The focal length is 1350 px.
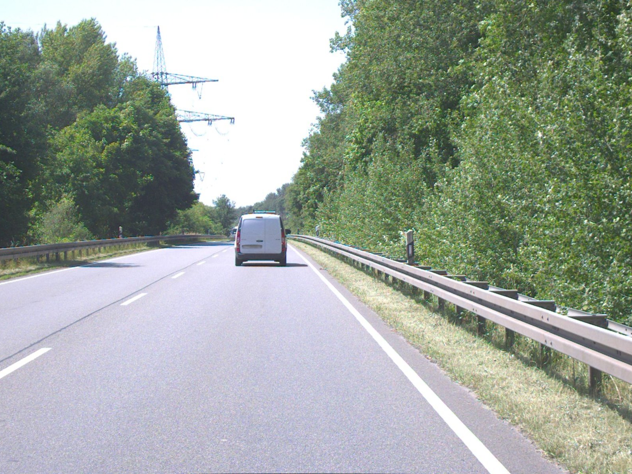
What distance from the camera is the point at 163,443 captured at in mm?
9204

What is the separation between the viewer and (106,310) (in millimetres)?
21836

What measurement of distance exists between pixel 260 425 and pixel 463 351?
5.52 m

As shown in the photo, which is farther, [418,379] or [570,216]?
[570,216]

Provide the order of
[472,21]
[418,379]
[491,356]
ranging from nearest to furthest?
[418,379] → [491,356] → [472,21]

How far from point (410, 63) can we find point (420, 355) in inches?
1267

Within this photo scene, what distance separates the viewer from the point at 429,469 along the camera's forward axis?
8.30 m

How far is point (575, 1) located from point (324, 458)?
13.6 metres

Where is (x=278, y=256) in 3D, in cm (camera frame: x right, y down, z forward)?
(-124, 64, 4452)

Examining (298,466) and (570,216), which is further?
(570,216)

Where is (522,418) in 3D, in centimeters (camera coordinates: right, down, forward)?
(155, 135, 1018)

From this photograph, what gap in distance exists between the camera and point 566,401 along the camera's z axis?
1040 centimetres

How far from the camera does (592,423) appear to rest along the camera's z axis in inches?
376

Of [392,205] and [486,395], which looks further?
[392,205]

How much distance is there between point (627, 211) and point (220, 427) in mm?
7281

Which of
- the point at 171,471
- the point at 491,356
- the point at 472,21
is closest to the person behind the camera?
the point at 171,471

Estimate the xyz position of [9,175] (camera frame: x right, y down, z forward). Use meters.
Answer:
(-10.79, -2.16, 47.49)

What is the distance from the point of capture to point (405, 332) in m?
18.2

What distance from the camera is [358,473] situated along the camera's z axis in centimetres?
808

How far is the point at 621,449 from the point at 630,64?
41.0ft

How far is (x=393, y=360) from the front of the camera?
14.7m

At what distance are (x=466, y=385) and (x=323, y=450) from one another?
3737 millimetres

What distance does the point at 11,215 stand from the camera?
45.8 metres
